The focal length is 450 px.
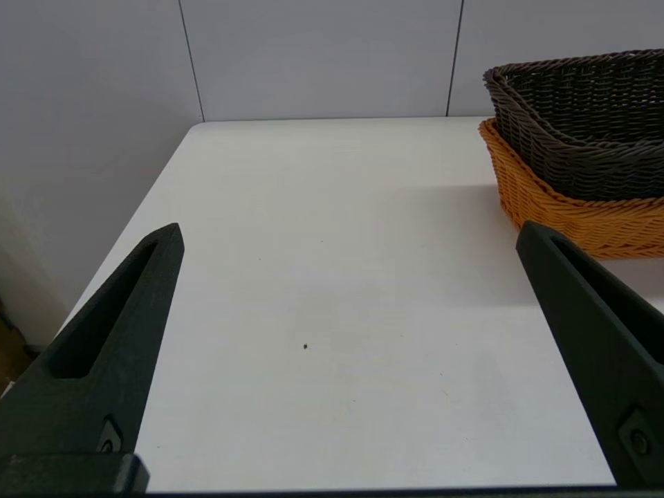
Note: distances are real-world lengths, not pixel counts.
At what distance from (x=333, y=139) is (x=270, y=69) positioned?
0.141 m

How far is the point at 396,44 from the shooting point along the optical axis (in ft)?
2.115

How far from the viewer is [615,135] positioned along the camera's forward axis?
1.739ft

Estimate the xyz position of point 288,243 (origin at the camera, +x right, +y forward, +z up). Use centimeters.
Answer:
(-4.7, 47.1, 0.6)

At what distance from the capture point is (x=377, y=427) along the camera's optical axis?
309 millimetres

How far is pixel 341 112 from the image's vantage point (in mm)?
708

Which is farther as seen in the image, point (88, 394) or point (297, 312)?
point (297, 312)

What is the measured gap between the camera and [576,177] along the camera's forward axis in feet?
1.254

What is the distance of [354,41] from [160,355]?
1.655 ft

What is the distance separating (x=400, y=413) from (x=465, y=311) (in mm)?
121

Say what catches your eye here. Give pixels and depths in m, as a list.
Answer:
- stacked dark basket [629,125]: 0.527 m

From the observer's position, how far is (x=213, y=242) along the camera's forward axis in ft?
1.548

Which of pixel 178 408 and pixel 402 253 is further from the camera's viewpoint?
pixel 402 253

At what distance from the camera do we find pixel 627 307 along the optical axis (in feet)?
0.292

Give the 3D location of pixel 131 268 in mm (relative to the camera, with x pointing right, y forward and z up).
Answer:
(-45, 98, -4)

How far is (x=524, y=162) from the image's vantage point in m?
0.436

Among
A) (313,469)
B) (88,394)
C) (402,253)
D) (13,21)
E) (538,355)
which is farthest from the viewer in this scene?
(13,21)

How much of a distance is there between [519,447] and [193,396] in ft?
0.763
